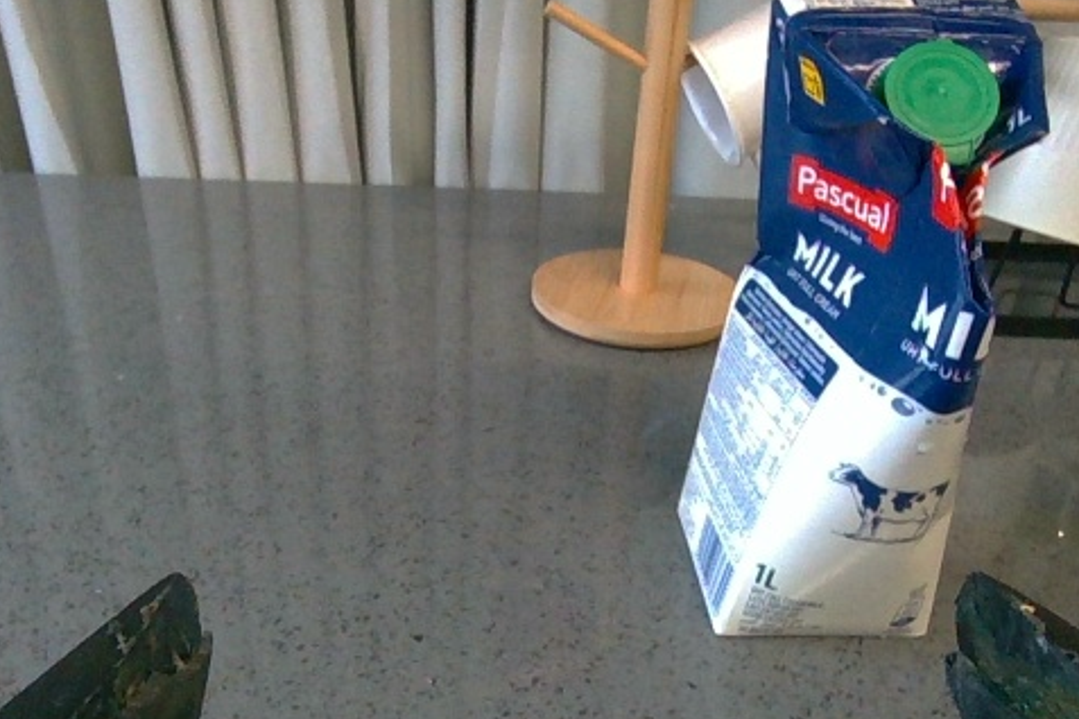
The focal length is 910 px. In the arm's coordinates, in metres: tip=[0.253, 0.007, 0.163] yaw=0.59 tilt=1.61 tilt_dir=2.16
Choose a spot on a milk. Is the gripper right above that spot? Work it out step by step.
Milk: pixel (860, 328)
Spot straight below the gripper: below the image
Gap right in the image: about 0.098 m
Gap up in the image: about 0.148 m
Image right, in the arm's axes = (cos(yaw), sin(yaw)) = (cos(0.59), sin(0.59)) = (0.831, 0.556)
Image up, in the arm's axes = (-sin(yaw), cos(yaw)) = (-0.556, 0.831)
Move = gap right * image right + gap up * image up = 0.098 * (0.831, 0.556) + 0.148 * (-0.556, 0.831) = (-0.001, 0.177) m
New position = tip + move = (0.253, 0.007) + (-0.001, 0.177) = (0.252, 0.184) m
Distance to move = sqrt((-0.001)^2 + 0.177^2) = 0.177 m
Lined up (within 0.02 m)? 0.177 >= 0.02, so no
